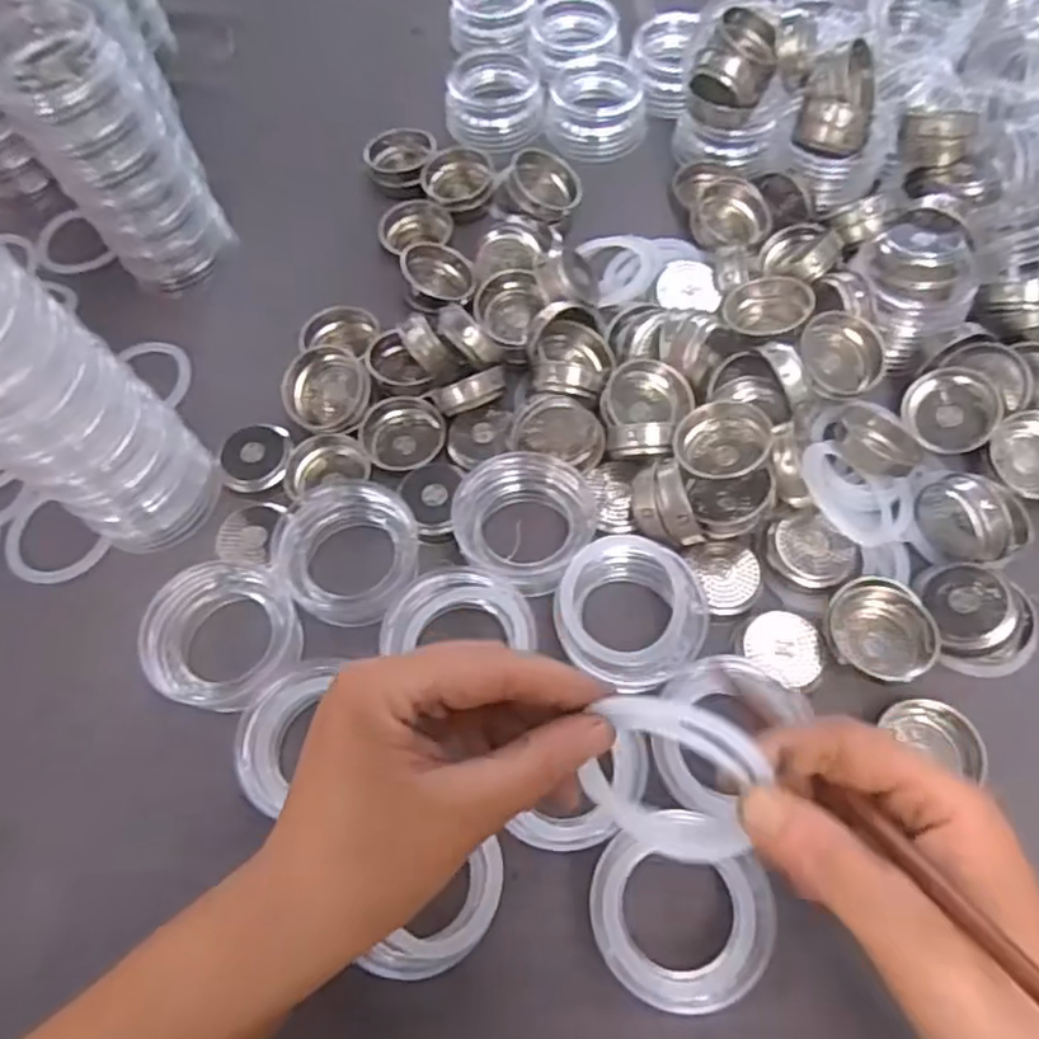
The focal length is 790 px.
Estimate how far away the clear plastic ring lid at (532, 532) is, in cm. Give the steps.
Edge pixels: (450, 520), (597, 520)
Real size ≈ 7.3 cm
Size in the image = 597 − 450 = 147 px
Distance from the camera = focal length × real size / size in the image = 790 × 7.3 / 147 = 39.2 cm
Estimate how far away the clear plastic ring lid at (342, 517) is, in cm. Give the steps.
Edge pixels: (273, 554), (418, 554)
Real size ≈ 7.2 cm
Size in the image = 418 − 273 = 145 px
Distance from the camera = focal length × real size / size in the image = 790 × 7.2 / 145 = 39.2 cm
